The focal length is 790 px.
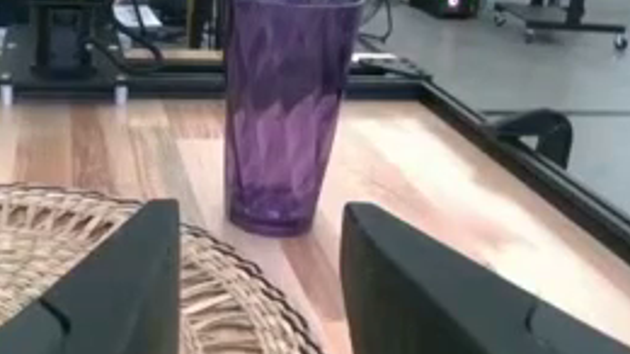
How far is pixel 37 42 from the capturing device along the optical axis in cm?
70.8

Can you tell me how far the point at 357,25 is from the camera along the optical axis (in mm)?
486

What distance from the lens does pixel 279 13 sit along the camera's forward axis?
18.02 inches

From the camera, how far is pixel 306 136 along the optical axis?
50.0 cm

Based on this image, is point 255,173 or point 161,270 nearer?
point 161,270

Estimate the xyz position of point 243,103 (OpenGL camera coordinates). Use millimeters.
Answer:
(-46, 47, -495)

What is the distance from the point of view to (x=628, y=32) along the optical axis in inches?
209.01

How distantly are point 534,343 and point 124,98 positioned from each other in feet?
2.264

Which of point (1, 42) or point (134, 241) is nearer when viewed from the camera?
point (134, 241)

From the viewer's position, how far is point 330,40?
0.471 metres

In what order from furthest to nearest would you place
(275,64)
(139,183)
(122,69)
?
(122,69), (139,183), (275,64)

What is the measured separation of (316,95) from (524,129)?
0.284 metres

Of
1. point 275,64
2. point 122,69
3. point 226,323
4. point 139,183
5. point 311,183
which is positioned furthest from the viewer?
point 122,69

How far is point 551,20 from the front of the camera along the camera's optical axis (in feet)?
16.659

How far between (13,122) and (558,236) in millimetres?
443

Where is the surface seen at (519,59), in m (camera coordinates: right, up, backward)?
(1.154, 0.687, -4.671)

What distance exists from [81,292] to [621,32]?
544.0 centimetres

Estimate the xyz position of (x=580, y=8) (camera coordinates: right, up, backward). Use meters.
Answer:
(1.624, 1.061, -5.073)

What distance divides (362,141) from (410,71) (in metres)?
0.183

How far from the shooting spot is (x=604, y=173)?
3188 millimetres

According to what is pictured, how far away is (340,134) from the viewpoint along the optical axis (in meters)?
0.720

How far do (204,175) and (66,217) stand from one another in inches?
5.07
